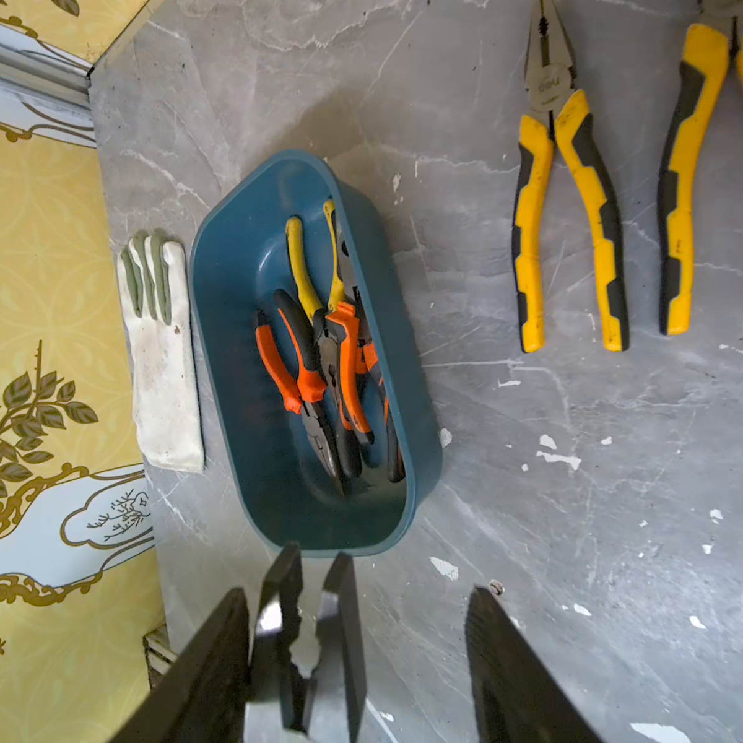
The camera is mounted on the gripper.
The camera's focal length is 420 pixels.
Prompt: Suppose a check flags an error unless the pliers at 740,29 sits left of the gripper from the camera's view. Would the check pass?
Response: no

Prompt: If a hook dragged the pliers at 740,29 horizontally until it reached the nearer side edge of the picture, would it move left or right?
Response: right

